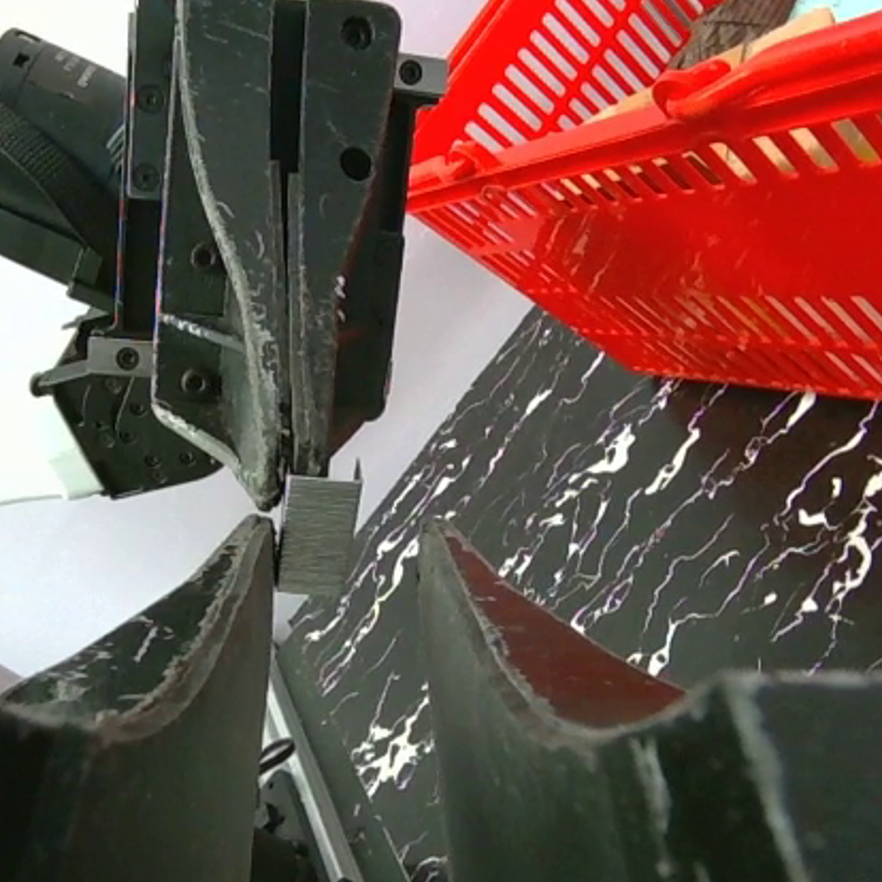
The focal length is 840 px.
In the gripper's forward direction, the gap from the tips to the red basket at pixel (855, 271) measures 6.9 in.
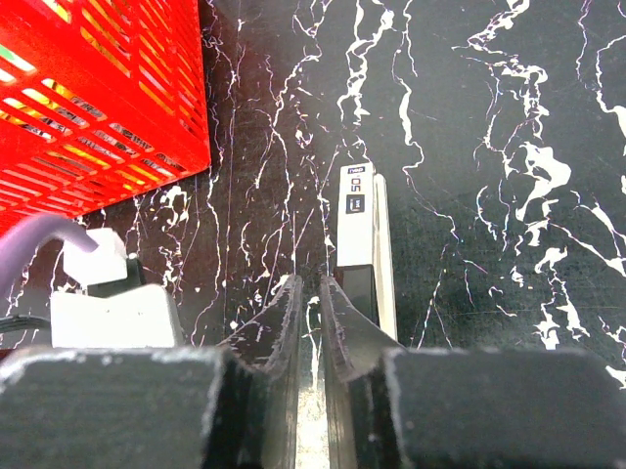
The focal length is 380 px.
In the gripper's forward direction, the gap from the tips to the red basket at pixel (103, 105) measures 5.5 in.
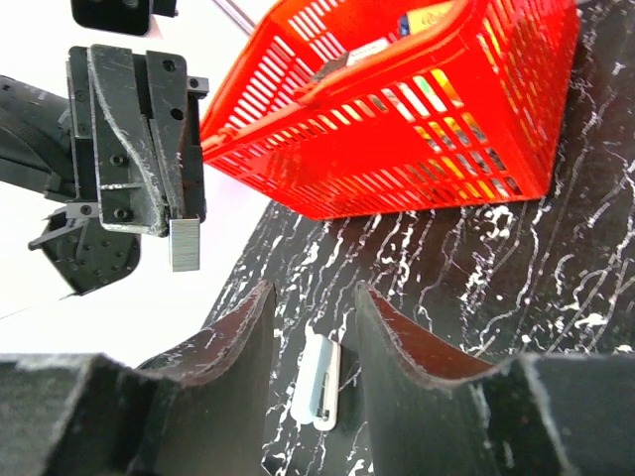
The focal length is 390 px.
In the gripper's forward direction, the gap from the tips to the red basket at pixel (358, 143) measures 9.8 in.
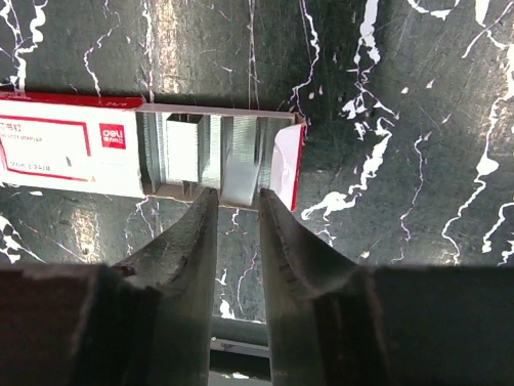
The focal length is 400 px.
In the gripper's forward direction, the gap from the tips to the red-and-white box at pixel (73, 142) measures 0.8 in.
